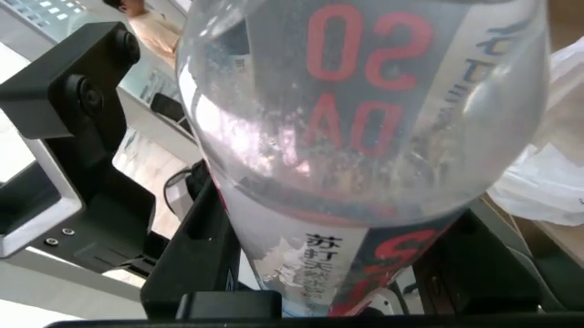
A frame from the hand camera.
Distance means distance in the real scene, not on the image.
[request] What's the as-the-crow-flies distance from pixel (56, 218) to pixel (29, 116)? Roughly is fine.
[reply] About 0.10 m.
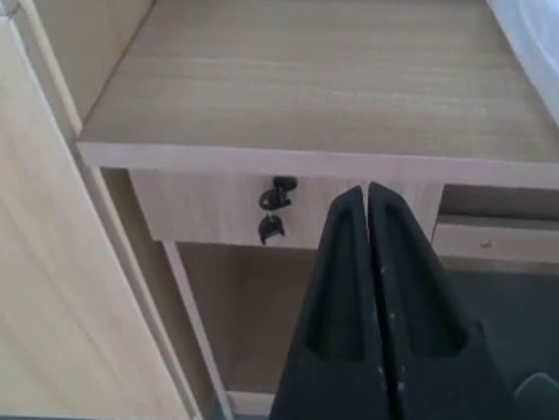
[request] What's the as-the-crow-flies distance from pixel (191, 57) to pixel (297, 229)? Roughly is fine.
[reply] About 0.20 m.
